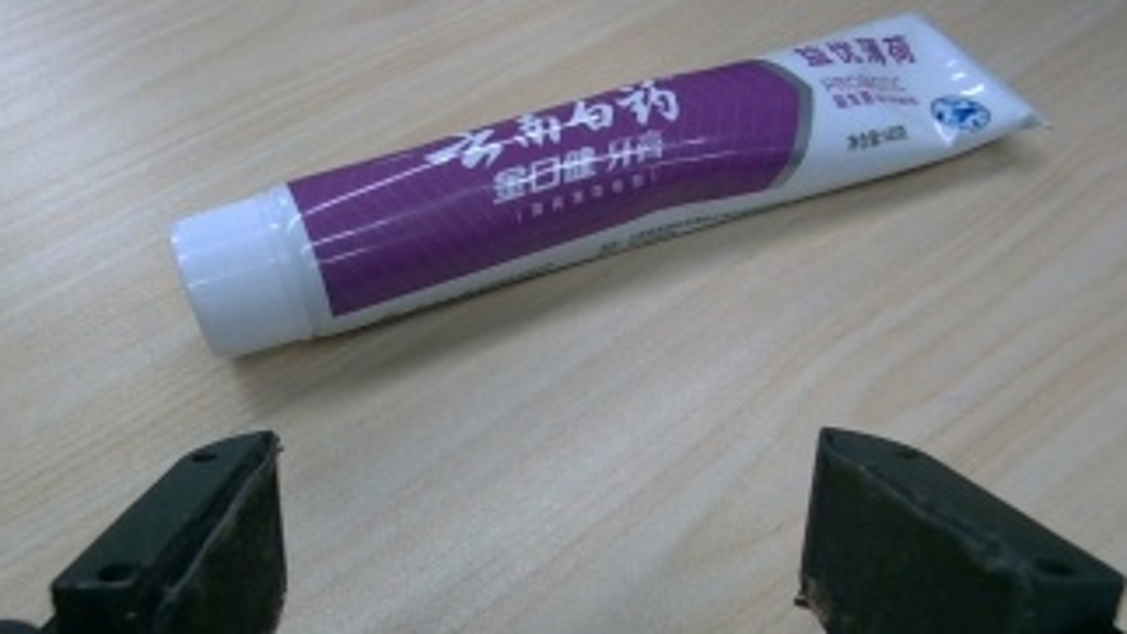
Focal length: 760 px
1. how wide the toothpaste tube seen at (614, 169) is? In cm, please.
Roughly 3.1 centimeters.
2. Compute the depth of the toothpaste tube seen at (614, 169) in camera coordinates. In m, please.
Around 0.149 meters.
